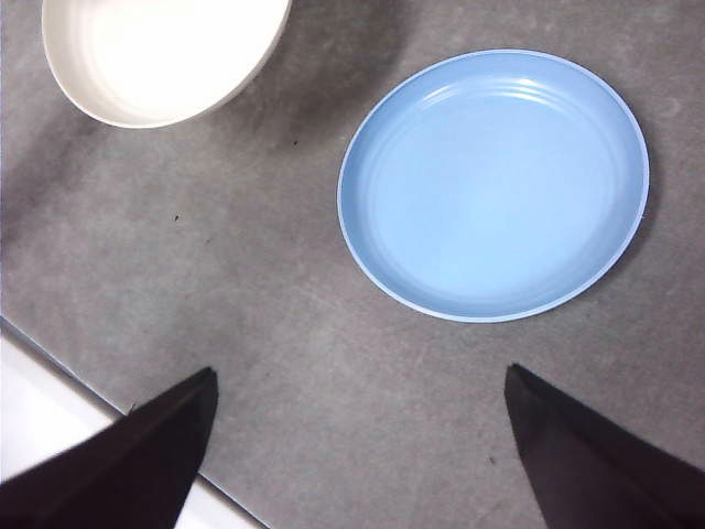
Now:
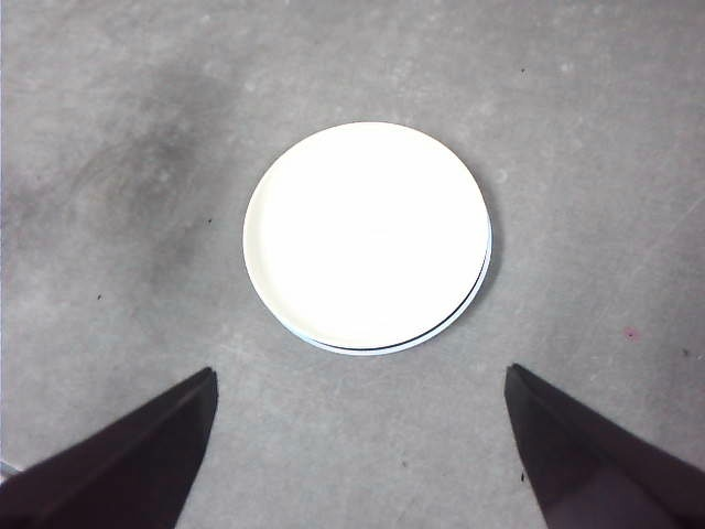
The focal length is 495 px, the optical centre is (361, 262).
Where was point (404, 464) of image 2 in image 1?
[492, 460]
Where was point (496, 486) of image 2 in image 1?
hidden
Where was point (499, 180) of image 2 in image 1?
[668, 112]
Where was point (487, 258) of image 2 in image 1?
[637, 218]
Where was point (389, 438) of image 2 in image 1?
[477, 425]
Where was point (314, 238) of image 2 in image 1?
[411, 173]
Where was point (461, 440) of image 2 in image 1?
hidden
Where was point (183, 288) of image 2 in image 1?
[260, 217]
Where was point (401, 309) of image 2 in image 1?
[511, 271]
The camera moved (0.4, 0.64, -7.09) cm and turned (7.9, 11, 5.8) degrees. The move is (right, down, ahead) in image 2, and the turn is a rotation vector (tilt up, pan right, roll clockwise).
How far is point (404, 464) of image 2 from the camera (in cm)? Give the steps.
Same point in image 1: (492, 460)
Lens distortion: small
With the camera's turn undone = (492, 460) rotated by (-7.9, -11, -5.8) degrees = (422, 525)
Disparity in y = 525 − 464 = 61 px
Pixels from centre = 525 − 262 = 263 px
Depth = (focal length × move down − pixels from centre × move ahead) / disparity = (495 × 0.64 − 263 × (-7.09)) / 61 = (316.8 − (-1864.67)) / 61 = 2181.47 / 61 = 35.8 cm
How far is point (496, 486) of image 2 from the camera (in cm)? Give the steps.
Same point in image 1: hidden, so can't triangulate
Depth ≈ 34.5 cm
